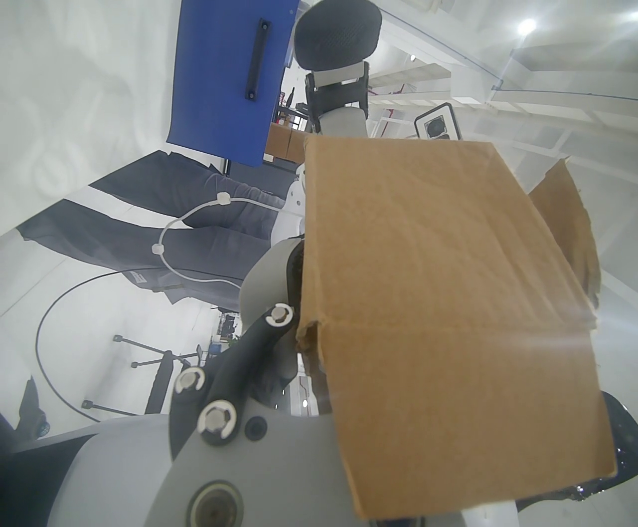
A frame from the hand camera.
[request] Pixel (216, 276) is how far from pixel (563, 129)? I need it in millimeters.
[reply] 7342 mm.
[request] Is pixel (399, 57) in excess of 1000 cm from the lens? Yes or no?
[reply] No.
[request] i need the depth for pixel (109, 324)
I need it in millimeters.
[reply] 1669 mm.
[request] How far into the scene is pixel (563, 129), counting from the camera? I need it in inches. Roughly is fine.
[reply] 177 in.
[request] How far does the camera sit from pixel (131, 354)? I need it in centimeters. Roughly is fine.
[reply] 202 cm.
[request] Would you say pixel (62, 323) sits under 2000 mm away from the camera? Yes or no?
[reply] Yes.
